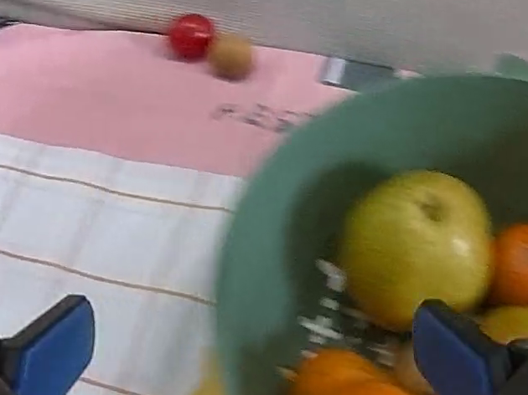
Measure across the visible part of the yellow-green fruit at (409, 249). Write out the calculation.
Actual span ≈ 6.0 cm
Edge pixels: (345, 273), (489, 221)
Apparent span = √((489 - 345)² + (273 - 221)²) = 153 px
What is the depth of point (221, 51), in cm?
37.3
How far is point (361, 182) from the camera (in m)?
0.26
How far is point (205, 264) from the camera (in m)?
0.29
